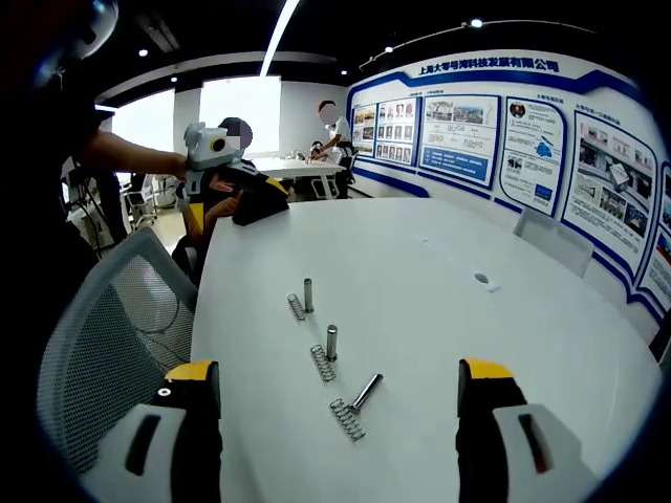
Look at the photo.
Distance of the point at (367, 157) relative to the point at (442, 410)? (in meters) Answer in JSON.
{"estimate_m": 4.22}

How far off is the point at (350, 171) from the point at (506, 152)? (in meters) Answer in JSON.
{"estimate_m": 2.00}

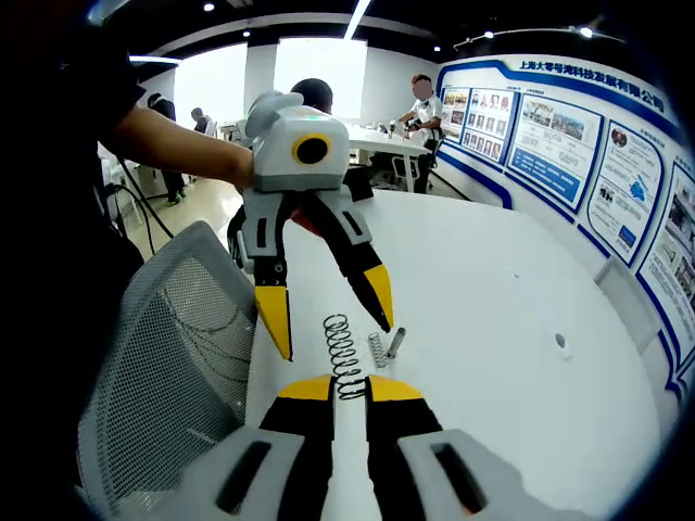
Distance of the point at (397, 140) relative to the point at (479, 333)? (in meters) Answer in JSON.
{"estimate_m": 2.48}

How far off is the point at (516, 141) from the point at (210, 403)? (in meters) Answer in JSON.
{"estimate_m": 3.20}

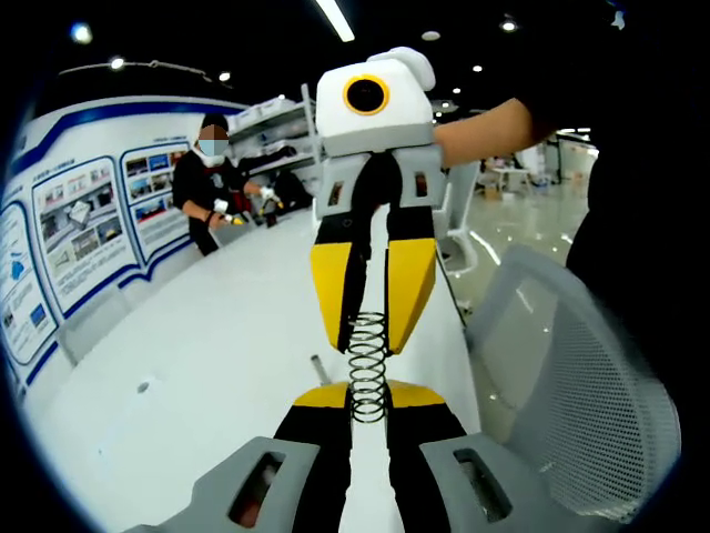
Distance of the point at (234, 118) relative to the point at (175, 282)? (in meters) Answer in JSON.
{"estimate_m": 2.35}

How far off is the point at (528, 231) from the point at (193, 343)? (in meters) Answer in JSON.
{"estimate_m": 3.28}

